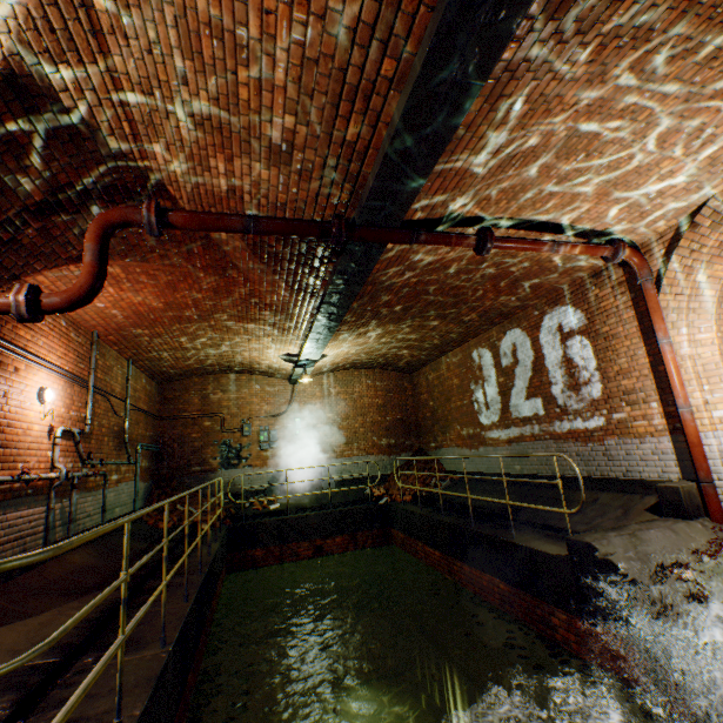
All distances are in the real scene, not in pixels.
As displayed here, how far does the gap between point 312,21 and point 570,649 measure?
24.0 feet

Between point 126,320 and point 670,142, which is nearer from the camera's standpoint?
point 670,142

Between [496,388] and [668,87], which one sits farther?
[496,388]

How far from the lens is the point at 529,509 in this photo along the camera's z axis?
749 cm

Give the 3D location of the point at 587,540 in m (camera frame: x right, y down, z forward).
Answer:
(2.77, 2.19, 4.60)

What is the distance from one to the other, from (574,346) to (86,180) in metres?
8.09

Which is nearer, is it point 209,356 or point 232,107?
point 232,107

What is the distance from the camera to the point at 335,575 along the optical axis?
10.8 meters

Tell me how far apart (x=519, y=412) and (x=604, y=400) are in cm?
241

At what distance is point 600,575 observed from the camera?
4.38m

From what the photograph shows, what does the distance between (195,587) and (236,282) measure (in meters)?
4.78

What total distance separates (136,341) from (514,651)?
31.6ft

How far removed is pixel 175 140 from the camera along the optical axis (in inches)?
147

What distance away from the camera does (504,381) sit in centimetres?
960

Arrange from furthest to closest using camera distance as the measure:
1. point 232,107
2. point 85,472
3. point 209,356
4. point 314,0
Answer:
point 209,356 → point 85,472 → point 232,107 → point 314,0

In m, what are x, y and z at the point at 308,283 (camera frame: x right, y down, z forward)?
(-0.92, -1.35, 6.53)

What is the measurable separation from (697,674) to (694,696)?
1.11 ft

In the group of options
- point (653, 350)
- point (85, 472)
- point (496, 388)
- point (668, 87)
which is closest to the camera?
point (668, 87)

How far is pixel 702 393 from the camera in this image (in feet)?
17.4

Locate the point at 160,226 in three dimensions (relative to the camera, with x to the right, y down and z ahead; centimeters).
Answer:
(-211, -142, 396)

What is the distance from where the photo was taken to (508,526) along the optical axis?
6.96 meters

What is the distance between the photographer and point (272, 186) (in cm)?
433

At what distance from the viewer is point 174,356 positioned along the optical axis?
34.8 feet
